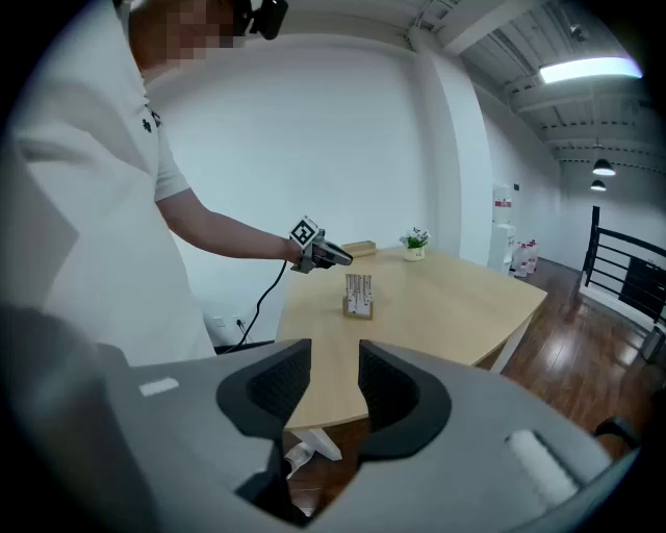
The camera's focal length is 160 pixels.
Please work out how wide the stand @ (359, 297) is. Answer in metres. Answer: Approximately 0.081 metres.
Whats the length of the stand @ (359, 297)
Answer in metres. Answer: Maybe 0.134 metres.
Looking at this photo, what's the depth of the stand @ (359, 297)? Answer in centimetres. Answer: About 47.9 centimetres.
